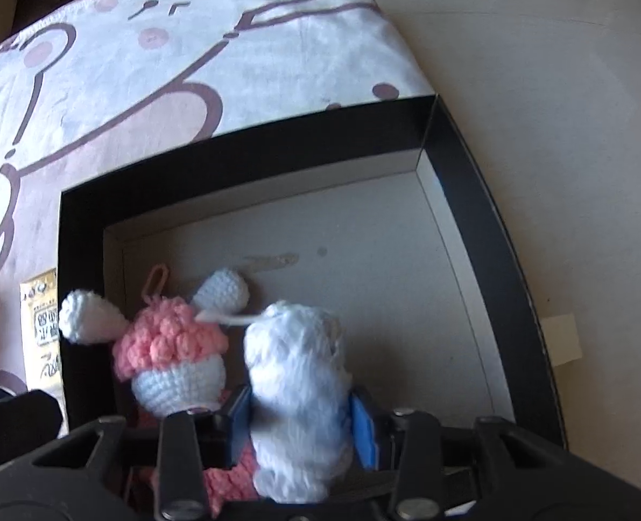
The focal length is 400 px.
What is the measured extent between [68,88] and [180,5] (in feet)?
0.476

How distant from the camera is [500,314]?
6.84 inches

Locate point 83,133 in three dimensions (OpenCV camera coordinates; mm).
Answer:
(-196, -111, 282)

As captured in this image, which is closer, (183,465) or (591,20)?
(183,465)

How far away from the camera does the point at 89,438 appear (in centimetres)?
7.2

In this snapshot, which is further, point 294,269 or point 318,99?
point 318,99

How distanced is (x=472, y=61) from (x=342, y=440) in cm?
59.3

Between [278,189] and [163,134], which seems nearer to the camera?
[278,189]

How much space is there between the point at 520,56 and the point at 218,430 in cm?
68.4

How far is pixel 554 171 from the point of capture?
455 mm

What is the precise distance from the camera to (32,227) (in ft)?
0.825

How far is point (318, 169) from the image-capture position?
0.225 metres

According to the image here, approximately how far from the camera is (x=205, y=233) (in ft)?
0.770

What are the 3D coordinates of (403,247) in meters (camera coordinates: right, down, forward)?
(0.048, -0.008, 0.230)

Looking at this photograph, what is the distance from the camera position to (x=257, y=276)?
0.739ft

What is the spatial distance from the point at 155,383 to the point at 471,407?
0.529 ft

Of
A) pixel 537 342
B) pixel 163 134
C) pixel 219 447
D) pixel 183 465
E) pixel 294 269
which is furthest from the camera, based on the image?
pixel 163 134

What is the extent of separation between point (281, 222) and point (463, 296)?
114mm

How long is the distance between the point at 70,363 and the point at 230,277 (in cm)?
9.5

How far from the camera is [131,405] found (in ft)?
0.576

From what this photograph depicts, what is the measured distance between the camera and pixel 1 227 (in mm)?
255

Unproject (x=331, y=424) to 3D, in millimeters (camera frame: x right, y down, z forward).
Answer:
(4, 52, 121)

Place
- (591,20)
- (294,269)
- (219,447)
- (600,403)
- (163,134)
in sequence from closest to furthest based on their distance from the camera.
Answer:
(219,447), (294,269), (163,134), (600,403), (591,20)
